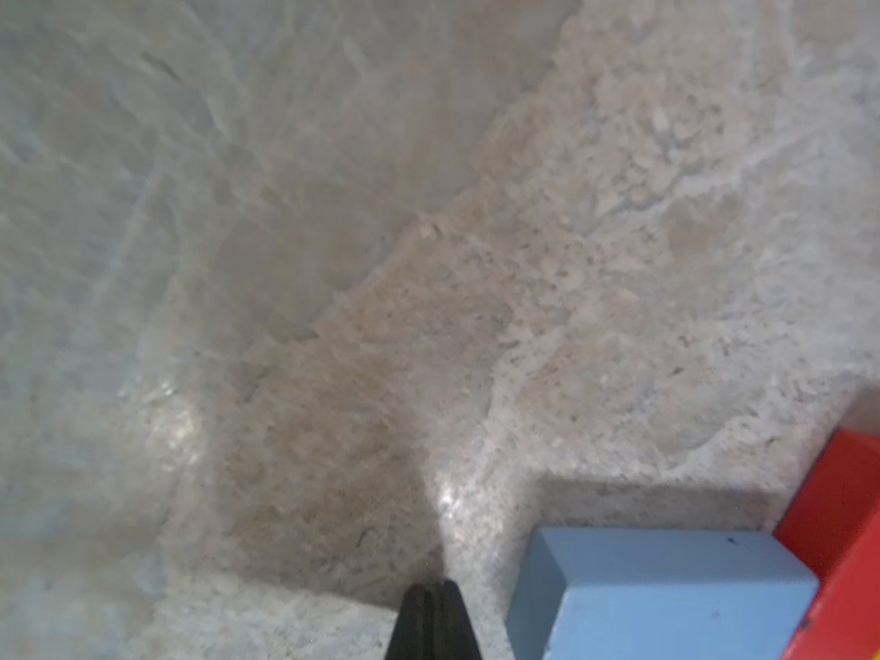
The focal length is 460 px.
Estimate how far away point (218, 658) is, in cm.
9.1
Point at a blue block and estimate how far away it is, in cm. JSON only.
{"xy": [636, 608], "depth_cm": 9.1}
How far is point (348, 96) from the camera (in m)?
0.06
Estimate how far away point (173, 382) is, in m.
0.07
